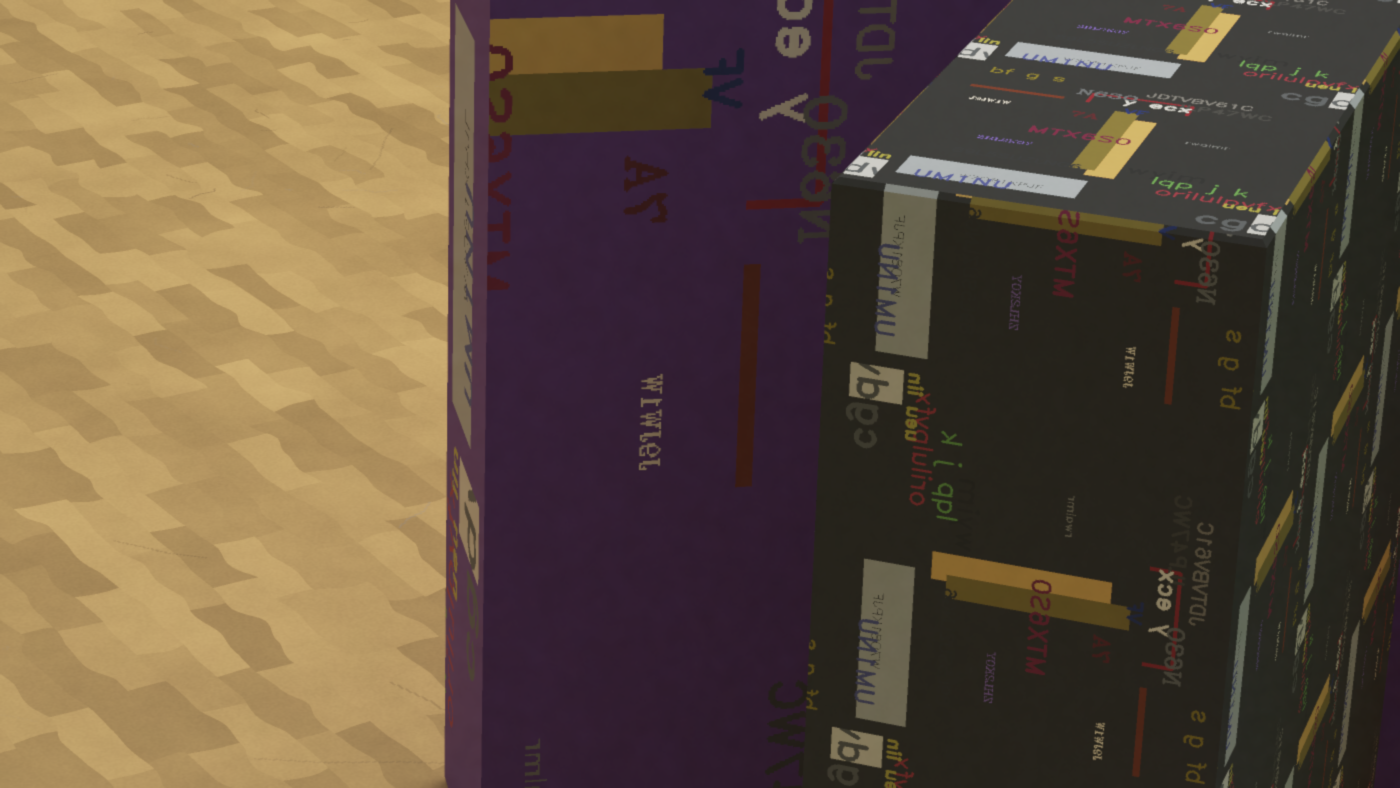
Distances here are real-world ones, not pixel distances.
From the spot at pixel (1237,41) to the spot at pixel (1294,509) it is 2.8 in.
From the lens, the spot at pixel (1294,509) is about 21.4 in away.
The spot at pixel (216,178) appears at a camera distance of 44.8 in.
The straight-line distance between the spot at pixel (771,202) and the spot at pixel (216,178) is 17.9 in.
The camera is separated from the spot at pixel (1379,428) by 24.3 in.
